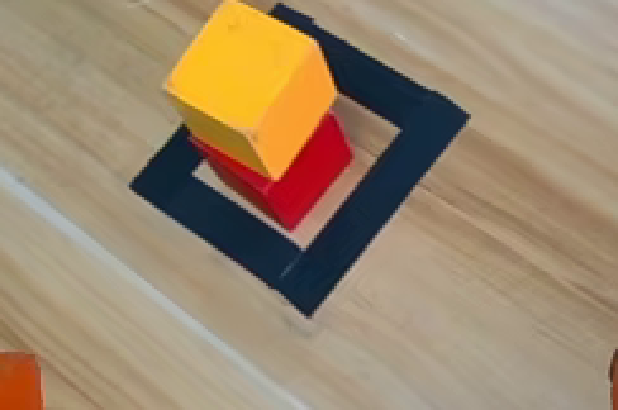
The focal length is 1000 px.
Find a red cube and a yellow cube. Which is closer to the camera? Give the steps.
Red cube: at (284, 196), depth ≈ 37.2 cm
Yellow cube: at (252, 87), depth ≈ 32.6 cm
Comparison: 32.6 < 37.2
Closer to the camera: yellow cube
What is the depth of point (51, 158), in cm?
43.6
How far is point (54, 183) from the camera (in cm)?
43.2
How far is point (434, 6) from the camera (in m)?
0.41
